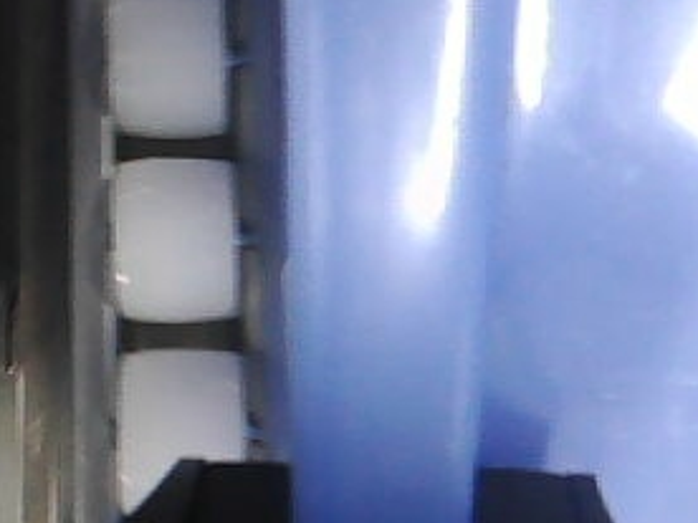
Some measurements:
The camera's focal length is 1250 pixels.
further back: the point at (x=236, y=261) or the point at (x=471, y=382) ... The point at (x=236, y=261)
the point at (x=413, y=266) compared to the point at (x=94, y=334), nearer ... The point at (x=413, y=266)
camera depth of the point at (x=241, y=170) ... 22 centimetres
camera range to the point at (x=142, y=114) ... 23 centimetres
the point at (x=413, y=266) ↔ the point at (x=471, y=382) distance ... 1 centimetre
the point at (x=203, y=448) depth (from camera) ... 21 centimetres
